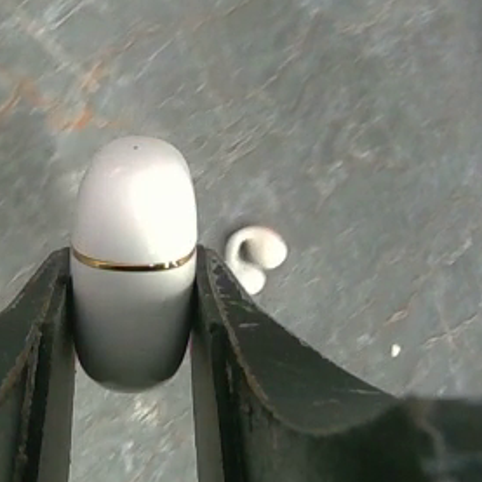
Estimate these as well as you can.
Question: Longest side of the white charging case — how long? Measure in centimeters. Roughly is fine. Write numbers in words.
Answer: five centimetres

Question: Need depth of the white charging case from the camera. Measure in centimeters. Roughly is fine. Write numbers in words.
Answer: eleven centimetres

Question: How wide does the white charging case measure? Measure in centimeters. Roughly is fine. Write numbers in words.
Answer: two centimetres

